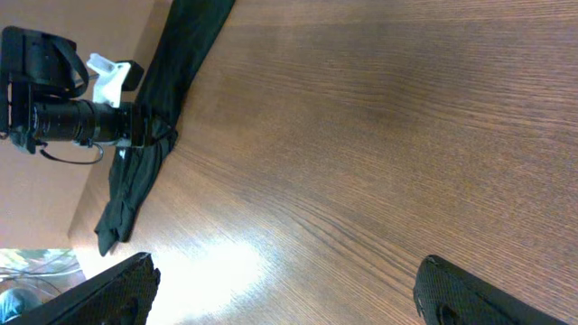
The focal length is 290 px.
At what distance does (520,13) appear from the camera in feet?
0.873

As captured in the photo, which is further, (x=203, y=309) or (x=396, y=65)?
(x=203, y=309)

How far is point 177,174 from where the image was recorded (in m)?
0.558

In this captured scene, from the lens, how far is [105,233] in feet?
2.150

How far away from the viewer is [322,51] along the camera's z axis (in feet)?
1.331

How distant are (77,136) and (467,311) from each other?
0.446 meters

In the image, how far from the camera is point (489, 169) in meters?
0.253

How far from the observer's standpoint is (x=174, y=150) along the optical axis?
1.925 ft

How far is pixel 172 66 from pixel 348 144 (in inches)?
19.52

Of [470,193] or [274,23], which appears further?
[274,23]

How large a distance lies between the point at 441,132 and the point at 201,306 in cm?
39.7

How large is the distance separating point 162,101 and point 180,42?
14.0cm

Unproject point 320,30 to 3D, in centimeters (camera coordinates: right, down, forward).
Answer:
(4.8, -18.8, 41.7)

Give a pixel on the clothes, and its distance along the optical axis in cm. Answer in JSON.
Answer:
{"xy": [172, 81], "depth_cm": 63.6}

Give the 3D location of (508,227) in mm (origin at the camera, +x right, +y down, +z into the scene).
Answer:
(180, 53, 235)

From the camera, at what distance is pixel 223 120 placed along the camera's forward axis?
0.508 meters

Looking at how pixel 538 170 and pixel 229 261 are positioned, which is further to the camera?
pixel 229 261

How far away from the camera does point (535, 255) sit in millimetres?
221
